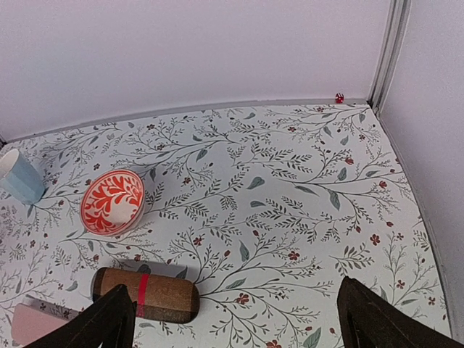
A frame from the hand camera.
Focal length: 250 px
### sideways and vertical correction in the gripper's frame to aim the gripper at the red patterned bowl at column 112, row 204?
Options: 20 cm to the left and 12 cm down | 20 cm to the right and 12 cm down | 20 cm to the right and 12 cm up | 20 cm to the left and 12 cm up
20 cm to the left and 12 cm down

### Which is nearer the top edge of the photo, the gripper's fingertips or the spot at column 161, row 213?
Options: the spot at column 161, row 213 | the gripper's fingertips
the spot at column 161, row 213

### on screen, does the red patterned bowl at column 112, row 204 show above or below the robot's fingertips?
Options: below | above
above

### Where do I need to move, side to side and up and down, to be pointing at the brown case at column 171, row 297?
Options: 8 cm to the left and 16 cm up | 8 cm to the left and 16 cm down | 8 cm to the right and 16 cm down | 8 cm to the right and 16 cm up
8 cm to the left and 16 cm down

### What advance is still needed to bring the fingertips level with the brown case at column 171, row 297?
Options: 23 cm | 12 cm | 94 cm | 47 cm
12 cm

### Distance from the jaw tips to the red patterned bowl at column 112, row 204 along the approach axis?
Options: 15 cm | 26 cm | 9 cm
26 cm

